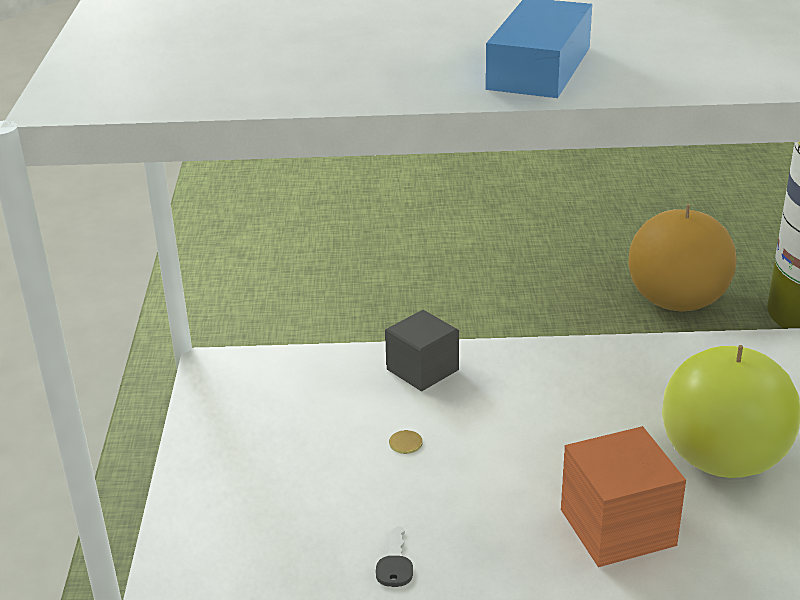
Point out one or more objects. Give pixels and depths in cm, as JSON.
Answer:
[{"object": "key", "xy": [394, 563], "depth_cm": 62.8}, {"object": "cube", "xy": [422, 350], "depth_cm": 74.0}]

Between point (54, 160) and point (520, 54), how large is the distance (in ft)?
0.599

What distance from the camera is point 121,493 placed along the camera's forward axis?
0.709 m

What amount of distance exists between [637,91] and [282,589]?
32.0cm

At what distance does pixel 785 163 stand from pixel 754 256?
17.1 cm

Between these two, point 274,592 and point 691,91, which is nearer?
point 691,91

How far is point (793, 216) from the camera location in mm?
796

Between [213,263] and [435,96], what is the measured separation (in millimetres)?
499

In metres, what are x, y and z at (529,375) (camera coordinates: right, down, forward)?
(0.084, 0.049, 0.769)

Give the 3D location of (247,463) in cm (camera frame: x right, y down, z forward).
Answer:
(-9.0, 9.7, 70.3)

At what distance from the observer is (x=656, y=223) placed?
835mm

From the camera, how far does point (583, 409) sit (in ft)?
2.421

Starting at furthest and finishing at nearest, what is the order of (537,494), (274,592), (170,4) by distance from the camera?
(537,494)
(274,592)
(170,4)

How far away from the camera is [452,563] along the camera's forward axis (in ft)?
2.070

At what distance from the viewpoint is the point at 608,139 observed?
1.489ft

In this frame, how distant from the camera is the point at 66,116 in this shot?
1.489ft

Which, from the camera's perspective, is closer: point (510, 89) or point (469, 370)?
point (510, 89)

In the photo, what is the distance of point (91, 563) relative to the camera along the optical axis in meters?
0.562
